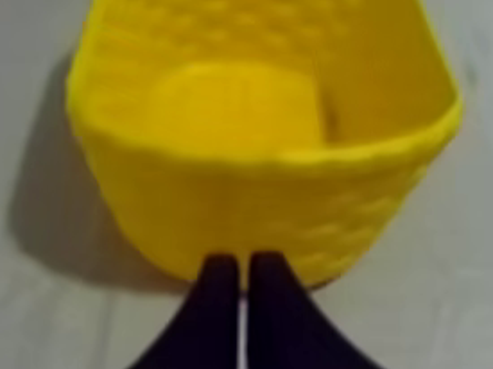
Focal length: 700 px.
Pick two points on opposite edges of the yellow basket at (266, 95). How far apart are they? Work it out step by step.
True size ≈ 18.3 cm
Edges: (69, 94), (459, 111)
Apparent size = √((459 - 69)² + (111 - 94)²) = 390 px
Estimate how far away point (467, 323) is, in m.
0.363
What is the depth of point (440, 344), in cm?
35.2
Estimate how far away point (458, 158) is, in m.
0.466
